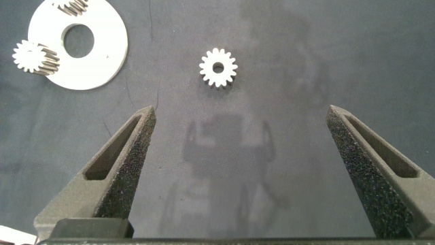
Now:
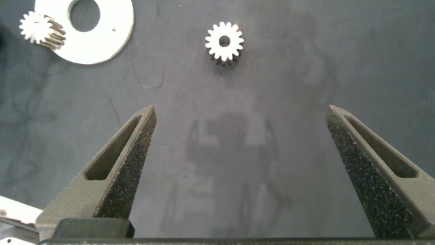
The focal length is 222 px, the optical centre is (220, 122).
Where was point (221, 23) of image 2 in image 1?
[215, 50]
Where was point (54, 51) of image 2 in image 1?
[48, 78]
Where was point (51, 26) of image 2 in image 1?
[44, 55]
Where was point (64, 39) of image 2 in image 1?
[58, 65]
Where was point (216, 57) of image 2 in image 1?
[210, 84]
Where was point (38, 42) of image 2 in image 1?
[31, 71]
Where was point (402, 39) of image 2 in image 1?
[390, 62]
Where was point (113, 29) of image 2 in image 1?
[108, 56]
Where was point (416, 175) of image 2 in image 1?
on the gripper
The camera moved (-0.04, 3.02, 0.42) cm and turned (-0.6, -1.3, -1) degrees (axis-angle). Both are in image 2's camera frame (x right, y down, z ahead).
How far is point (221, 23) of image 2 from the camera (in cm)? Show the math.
Match in image 1: (215, 50)
Lens distortion: small
With the camera's turn undone = (215, 50) rotated by (0.6, 1.3, 1) degrees = (221, 47)
Shift in y = 47 - 23 = 24 px
Pixels from centre = 47 - 122 = -75 px
Depth = (focal length * move down - pixels from centre * move ahead) / shift = (222 * 3.02 - (-75) * 0.42) / 24 = (670.44 - (-31.5)) / 24 = 701.94 / 24 = 29.2 cm
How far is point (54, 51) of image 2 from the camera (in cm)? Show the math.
Match in image 1: (48, 78)
Lens distortion: small
With the camera's turn undone = (48, 78) rotated by (0.6, 1.3, 1) degrees = (56, 73)
Shift in y = 73 - 51 = 22 px
Pixels from centre = 73 - 122 = -49 px
Depth = (focal length * move down - pixels from centre * move ahead) / shift = (222 * 3.02 - (-49) * 0.42) / 22 = (670.44 - (-20.58)) / 22 = 691.02 / 22 = 31.4 cm
